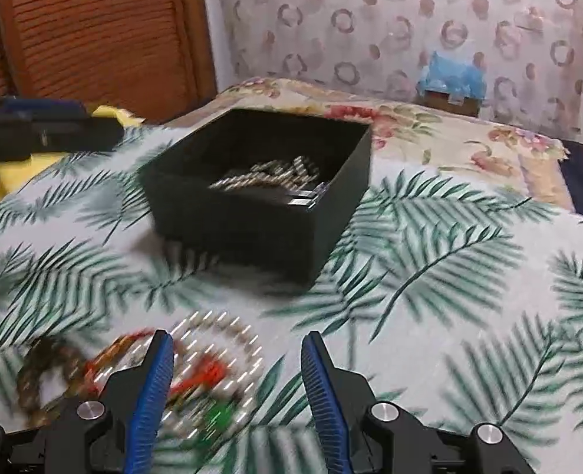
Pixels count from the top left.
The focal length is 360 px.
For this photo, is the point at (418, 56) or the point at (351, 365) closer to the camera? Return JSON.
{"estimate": "point at (351, 365)"}
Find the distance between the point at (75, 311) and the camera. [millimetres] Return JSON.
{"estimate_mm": 203}
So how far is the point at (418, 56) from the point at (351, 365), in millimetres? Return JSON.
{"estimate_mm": 2056}
